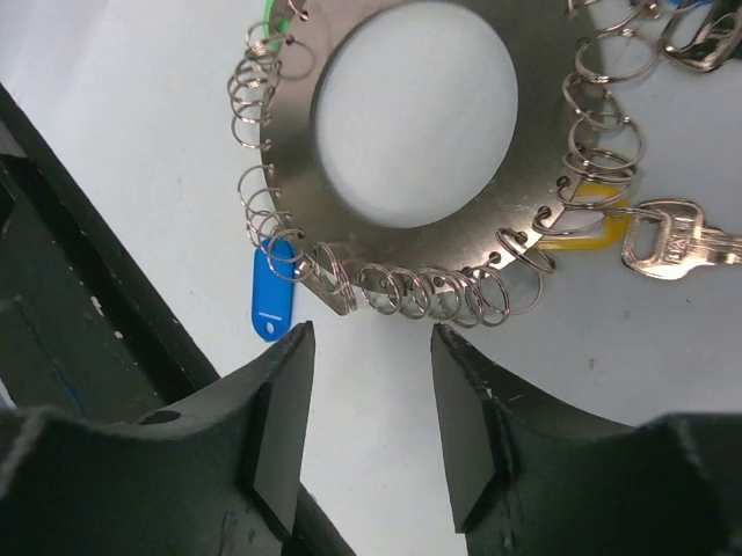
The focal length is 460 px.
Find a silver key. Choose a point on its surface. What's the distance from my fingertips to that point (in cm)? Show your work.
Where the fingertips would meet: pixel (372, 331), depth ≈ 14.9 cm
Silver key: pixel (686, 246), depth ≈ 14.8 cm
Ahead = object depth - fingertip depth = 14.8 - 14.9 = -0.1 cm
Right of the fingertips ≈ 10.4 cm
Down from the fingertips ≈ -2.8 cm
Straight-line distance = sqrt(ahead^2 + right^2 + down^2) = sqrt((-0.1)^2 + 10.4^2 + (-2.8)^2) = 10.8 cm
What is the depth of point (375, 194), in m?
0.20
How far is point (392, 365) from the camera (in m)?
0.20
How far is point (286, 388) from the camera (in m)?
0.11
